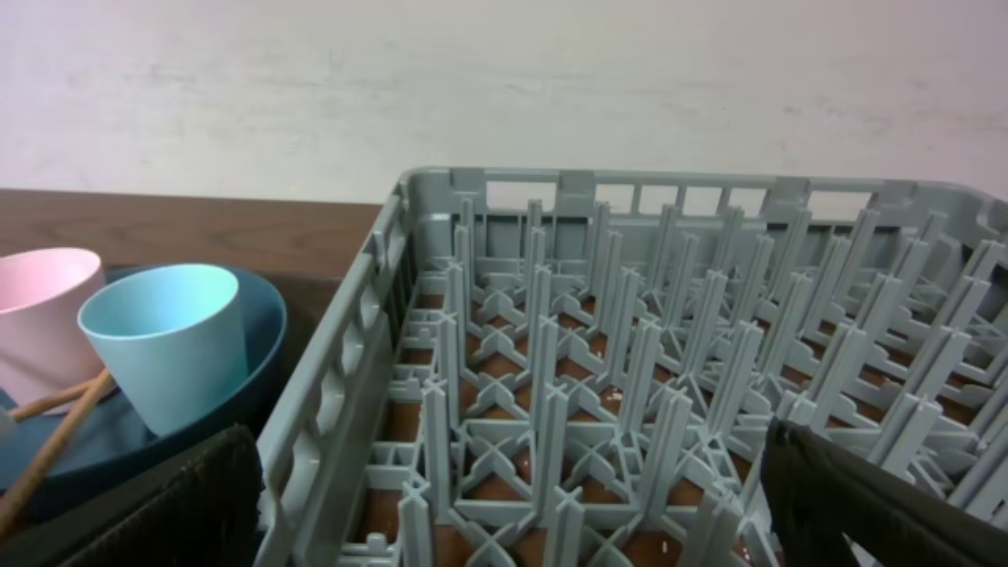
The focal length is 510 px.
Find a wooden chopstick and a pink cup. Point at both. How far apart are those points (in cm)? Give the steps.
Wooden chopstick: pixel (25, 487), depth: about 21.1 cm
Pink cup: pixel (54, 276), depth: about 30.9 cm
Difference in the image plane: about 11.6 cm
Depth difference = 30.9 - 21.1 = 9.8 cm
Total distance = sqrt(difference in the image plane^2 + depth difference^2) = sqrt(11.6^2 + 9.8^2) = 15.2 cm
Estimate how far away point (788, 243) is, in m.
0.416
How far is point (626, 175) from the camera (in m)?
0.415
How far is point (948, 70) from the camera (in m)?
0.494
